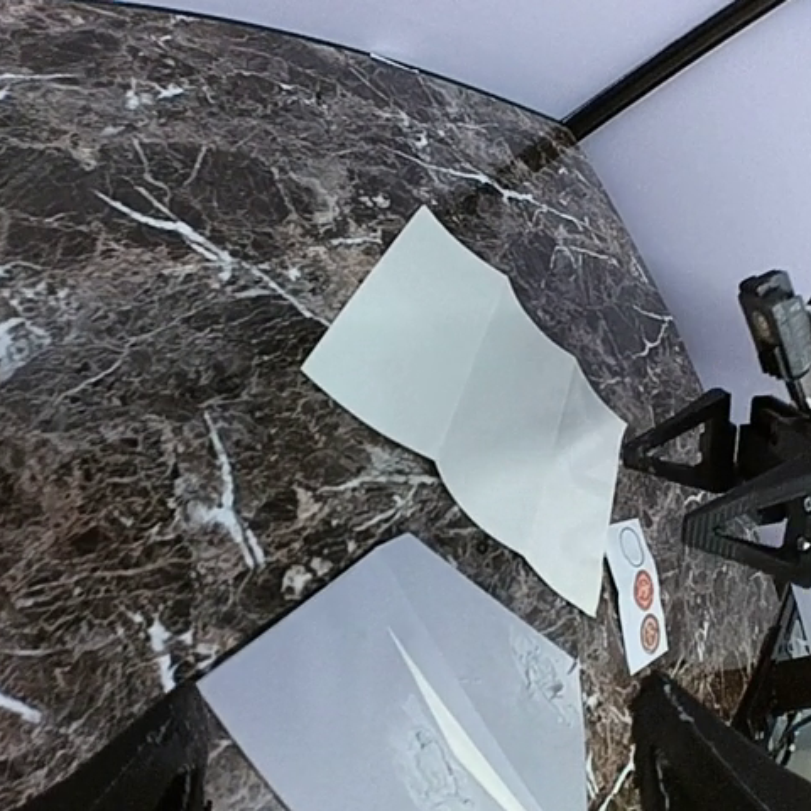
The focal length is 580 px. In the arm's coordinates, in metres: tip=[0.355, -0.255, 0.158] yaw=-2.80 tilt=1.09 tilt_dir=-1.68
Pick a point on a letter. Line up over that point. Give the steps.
Letter: at (641, 592)
Where the gripper would land: (178, 693)
Gap right in the image ≈ 0.336 m
Gap up in the image ≈ 0.074 m
Image right, in the arm's axes = (cos(yaw), sin(yaw)) = (cos(-2.80), sin(-2.80)) = (-0.942, -0.335)
Image up, in the arm's axes = (-sin(yaw), cos(yaw)) = (0.335, -0.942)
Move = gap right × image right + gap up × image up = 0.336 × (-0.942, -0.335) + 0.074 × (0.335, -0.942) = (-0.292, -0.182) m
New position = tip + move = (0.355, -0.255) + (-0.292, -0.182) = (0.063, -0.437) m
Distance to move = √((-0.292)² + (-0.182)²) = 0.344 m
Lined up already (within 0.02 m)? 0.344 ≥ 0.02, so no
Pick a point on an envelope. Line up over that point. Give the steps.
Envelope: at (416, 727)
Where the gripper would land: (178, 693)
Gap right in the image ≈ 0.114 m
Gap up in the image ≈ -0.011 m
Image right, in the arm's axes = (cos(yaw), sin(yaw)) = (cos(-2.80), sin(-2.80)) = (-0.942, -0.335)
Image up, in the arm's axes = (-sin(yaw), cos(yaw)) = (0.335, -0.942)
Move = gap right × image right + gap up × image up = 0.114 × (-0.942, -0.335) + (-0.011) × (0.335, -0.942) = (-0.111, -0.028) m
New position = tip + move = (0.355, -0.255) + (-0.111, -0.028) = (0.244, -0.283) m
Distance to move = √((-0.111)² + (-0.028)²) = 0.114 m
Lined up already (within 0.02 m)? 0.114 ≥ 0.02, so no
